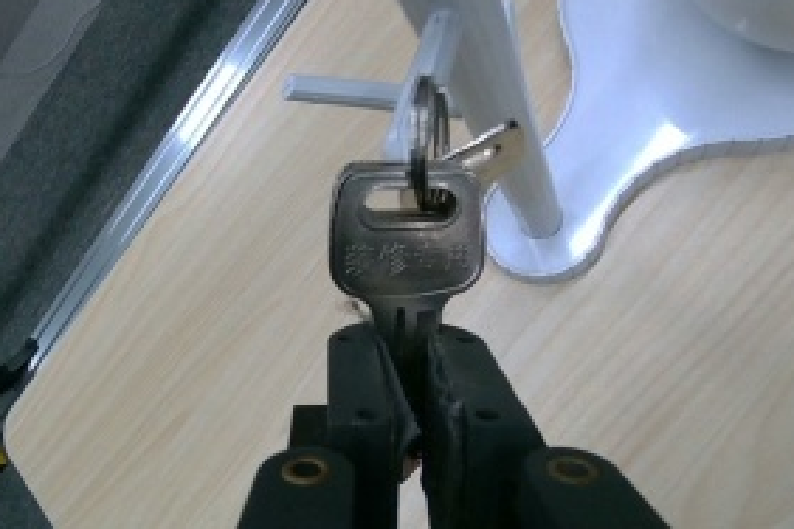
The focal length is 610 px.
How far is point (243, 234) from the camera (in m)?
0.381
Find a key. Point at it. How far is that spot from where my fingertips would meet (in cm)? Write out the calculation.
Where the fingertips would meet: pixel (404, 370), depth ≈ 11.4 cm
Key: pixel (406, 251), depth ≈ 10.9 cm
Ahead = object depth - fingertip depth = 10.9 - 11.4 = -0.5 cm
Right of the fingertips ≈ 0.0 cm
Down from the fingertips ≈ -2.1 cm
Straight-line distance = sqrt(ahead^2 + right^2 + down^2) = sqrt((-0.5)^2 + 0.0^2 + (-2.1)^2) = 2.2 cm
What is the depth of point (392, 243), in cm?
10.9
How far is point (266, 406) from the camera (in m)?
0.357
